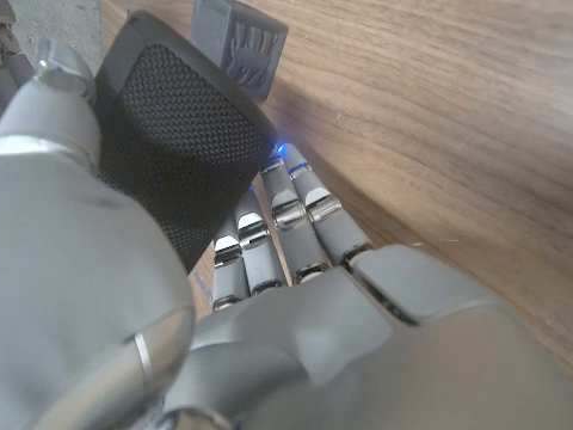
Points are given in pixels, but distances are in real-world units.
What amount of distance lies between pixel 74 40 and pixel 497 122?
91.0 centimetres

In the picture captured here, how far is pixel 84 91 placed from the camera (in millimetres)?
78

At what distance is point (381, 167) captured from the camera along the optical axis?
0.578ft

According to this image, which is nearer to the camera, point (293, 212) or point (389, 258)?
point (389, 258)

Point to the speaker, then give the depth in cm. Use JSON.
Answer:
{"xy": [173, 148], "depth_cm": 9.8}

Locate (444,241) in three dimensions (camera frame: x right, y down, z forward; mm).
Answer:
(86, 14, 156)

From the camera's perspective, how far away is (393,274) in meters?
0.076

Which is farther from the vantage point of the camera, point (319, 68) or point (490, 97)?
point (319, 68)

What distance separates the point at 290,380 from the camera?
0.180 feet

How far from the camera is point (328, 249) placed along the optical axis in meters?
0.101

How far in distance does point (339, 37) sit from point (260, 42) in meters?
0.060

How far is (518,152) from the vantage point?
132 millimetres

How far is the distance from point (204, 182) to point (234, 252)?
0.030 metres

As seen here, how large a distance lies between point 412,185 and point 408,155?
0.016 meters

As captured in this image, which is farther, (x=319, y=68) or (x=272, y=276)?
(x=319, y=68)

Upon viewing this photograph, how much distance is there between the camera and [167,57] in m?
0.087

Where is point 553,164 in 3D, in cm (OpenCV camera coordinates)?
(11.2, -1.9, 12.5)

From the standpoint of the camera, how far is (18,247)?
39 millimetres

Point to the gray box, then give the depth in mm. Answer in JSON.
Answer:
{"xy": [240, 42], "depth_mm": 196}
